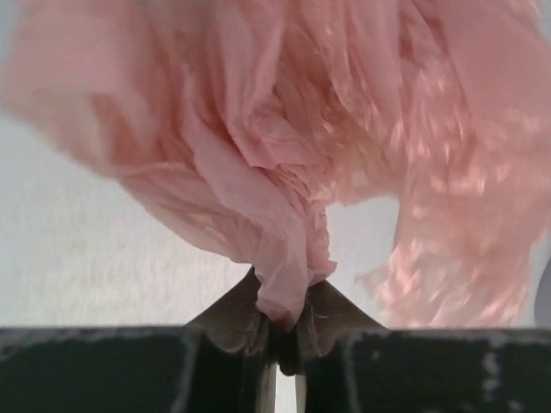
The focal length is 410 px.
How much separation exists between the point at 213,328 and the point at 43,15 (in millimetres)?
119

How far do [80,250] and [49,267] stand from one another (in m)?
0.014

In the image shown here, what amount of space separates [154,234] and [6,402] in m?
0.156

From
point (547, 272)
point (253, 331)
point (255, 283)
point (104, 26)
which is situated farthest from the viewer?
point (547, 272)

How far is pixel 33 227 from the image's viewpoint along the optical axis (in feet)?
0.525

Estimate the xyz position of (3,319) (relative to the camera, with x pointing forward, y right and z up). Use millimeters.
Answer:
(170, -111, -46)

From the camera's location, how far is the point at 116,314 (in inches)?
7.53

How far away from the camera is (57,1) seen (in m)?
0.133

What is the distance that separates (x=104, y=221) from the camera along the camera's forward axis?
17.1 centimetres

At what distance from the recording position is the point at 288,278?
105 mm

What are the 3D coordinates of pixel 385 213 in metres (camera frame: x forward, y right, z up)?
(0.241, 0.065, -0.004)

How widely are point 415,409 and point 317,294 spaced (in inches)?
2.65

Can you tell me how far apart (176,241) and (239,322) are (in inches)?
4.55

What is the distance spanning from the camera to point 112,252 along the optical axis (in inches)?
7.01

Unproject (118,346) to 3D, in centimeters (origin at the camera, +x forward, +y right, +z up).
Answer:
(3.3, -1.2, -1.1)

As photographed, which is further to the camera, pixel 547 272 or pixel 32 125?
pixel 547 272

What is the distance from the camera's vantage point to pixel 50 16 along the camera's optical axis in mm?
133

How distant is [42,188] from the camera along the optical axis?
0.156 m

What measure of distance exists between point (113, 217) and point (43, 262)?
3.2 centimetres

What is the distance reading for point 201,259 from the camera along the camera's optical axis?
0.654ft

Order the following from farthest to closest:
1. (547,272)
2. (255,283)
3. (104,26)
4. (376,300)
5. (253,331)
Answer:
(547,272) → (376,300) → (104,26) → (255,283) → (253,331)

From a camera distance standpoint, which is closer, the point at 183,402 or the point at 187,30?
the point at 183,402

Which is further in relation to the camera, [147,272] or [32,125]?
[147,272]
